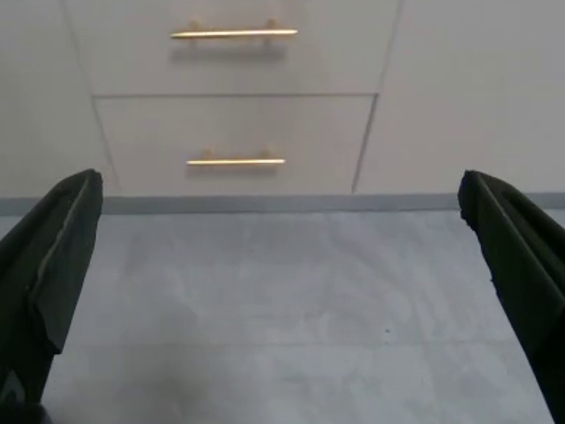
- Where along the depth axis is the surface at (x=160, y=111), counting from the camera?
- 0.632 m or so.
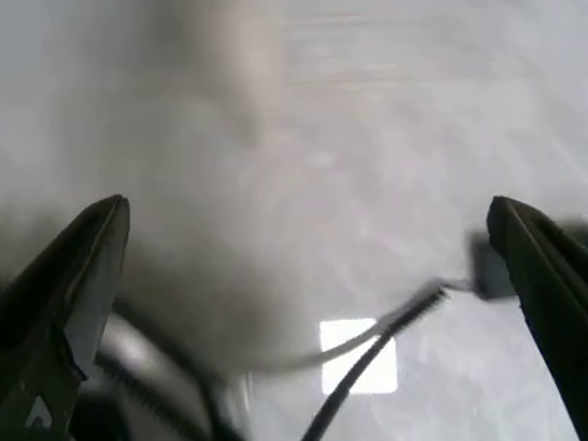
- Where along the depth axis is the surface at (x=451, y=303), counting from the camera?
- 0.749 m or so.
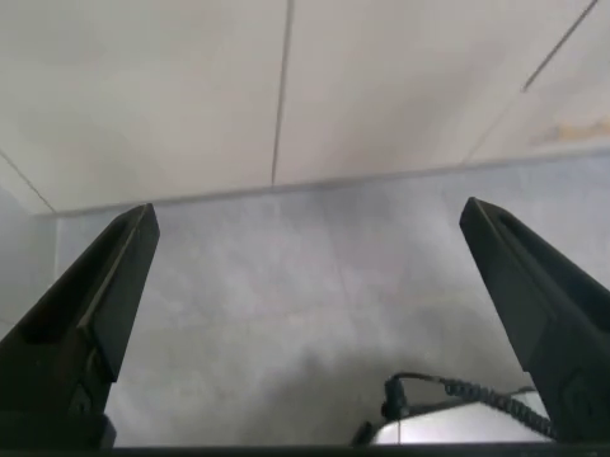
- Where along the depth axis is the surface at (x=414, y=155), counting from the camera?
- 0.800 m or so.
